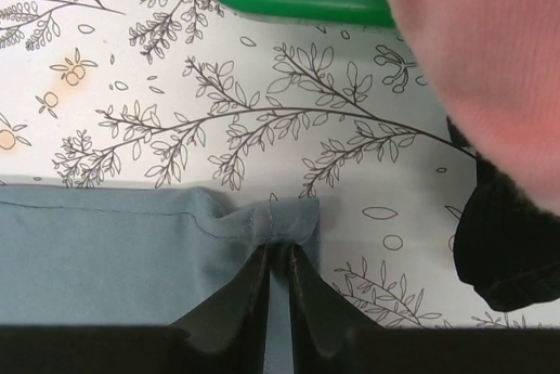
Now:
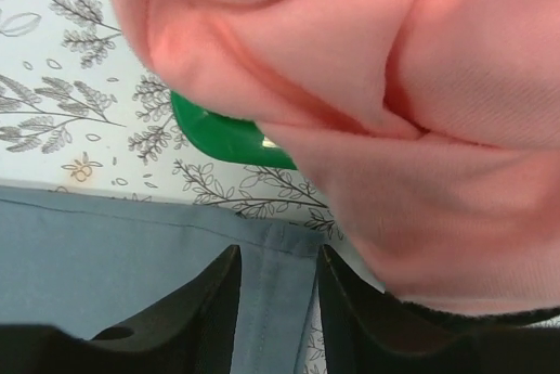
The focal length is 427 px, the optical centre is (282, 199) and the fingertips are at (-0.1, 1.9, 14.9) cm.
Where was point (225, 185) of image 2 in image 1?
[249, 90]
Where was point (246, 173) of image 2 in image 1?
[275, 75]
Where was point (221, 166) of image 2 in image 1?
[244, 65]
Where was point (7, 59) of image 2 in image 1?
out of view
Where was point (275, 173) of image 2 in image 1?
[313, 75]
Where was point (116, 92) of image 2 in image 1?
out of view
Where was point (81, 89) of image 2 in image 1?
out of view
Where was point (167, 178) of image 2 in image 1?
[176, 81]
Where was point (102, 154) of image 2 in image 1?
[97, 51]
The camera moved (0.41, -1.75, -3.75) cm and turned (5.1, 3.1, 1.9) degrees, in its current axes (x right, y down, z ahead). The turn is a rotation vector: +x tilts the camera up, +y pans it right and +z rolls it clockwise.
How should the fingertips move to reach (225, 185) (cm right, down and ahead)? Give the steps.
In image 1: (249, 90)
Lens distortion: small
Corrected for the turn = (249, 90) rotated by (-5.1, -3.1, -1.9) degrees = (224, 131)
Parallax in y = 131 - 185 = -54 px
Pixels from centre = 131 - 199 = -68 px
Depth = (focal length * move down - pixels from centre * move ahead) / parallax = (427 * (-1.75) - (-68) * (-3.75)) / (-54) = (-747.25 - 255) / (-54) = -1002.25 / (-54) = 18.6 cm
Right of the camera = (x - centre x) * depth / focal length = (225 - 282) * 18.6 / 427 = -2.5 cm
Down from the camera = (y - centre y) * depth / focal length = (185 - 199) * 18.6 / 427 = -0.6 cm
Offset = (right, down, depth) - fingertips = (-2.5, -0.6, 18.6) - (-0.1, 1.9, 14.9) = (-2.4, -2.5, 3.7) cm
Between the fingers? no
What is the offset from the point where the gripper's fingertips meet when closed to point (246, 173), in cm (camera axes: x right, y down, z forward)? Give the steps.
In image 1: (275, 75)
Lens distortion: small
Corrected for the turn = (275, 75) rotated by (-5.1, -3.1, -1.9) degrees = (249, 116)
Parallax in y = 116 - 173 = -57 px
Pixels from centre = 116 - 199 = -83 px
Depth = (focal length * move down - pixels from centre * move ahead) / parallax = (427 * (-1.75) - (-83) * (-3.75)) / (-57) = (-747.25 - 311.25) / (-57) = -1058.5 / (-57) = 18.6 cm
Right of the camera = (x - centre x) * depth / focal length = (246 - 282) * 18.6 / 427 = -1.6 cm
Down from the camera = (y - centre y) * depth / focal length = (173 - 199) * 18.6 / 427 = -1.1 cm
Offset = (right, down, depth) - fingertips = (-1.6, -1.1, 18.6) - (-0.1, 1.9, 14.9) = (-1.5, -3.0, 3.7) cm
Between the fingers? no
